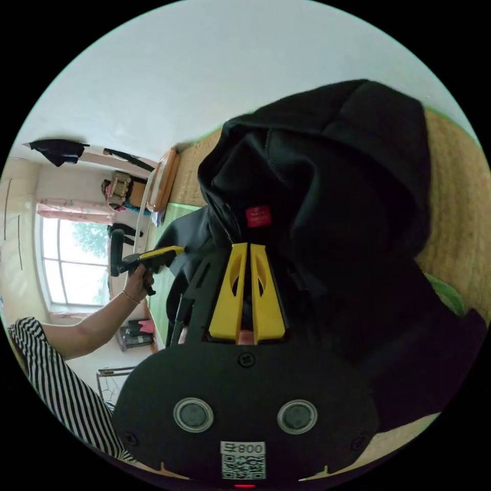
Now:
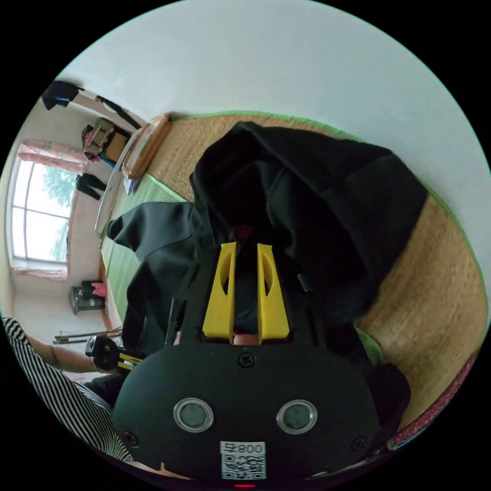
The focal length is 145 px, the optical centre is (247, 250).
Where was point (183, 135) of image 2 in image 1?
[192, 160]
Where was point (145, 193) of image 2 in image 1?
[171, 219]
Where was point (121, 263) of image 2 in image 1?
[161, 289]
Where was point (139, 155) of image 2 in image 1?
[158, 189]
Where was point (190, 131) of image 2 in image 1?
[197, 153]
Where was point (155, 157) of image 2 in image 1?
[173, 187]
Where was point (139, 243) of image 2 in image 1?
[173, 263]
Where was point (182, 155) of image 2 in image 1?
[196, 174]
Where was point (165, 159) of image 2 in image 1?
[183, 184]
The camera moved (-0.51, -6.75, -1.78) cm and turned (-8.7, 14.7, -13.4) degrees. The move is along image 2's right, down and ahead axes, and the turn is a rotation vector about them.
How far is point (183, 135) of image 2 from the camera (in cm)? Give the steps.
Match in image 1: (192, 160)
Lens distortion: too large to triangulate
Estimated depth ≈ 34.1 cm
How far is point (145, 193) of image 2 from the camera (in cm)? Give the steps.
Match in image 1: (171, 219)
Lens distortion: too large to triangulate
Estimated depth ≈ 40.7 cm
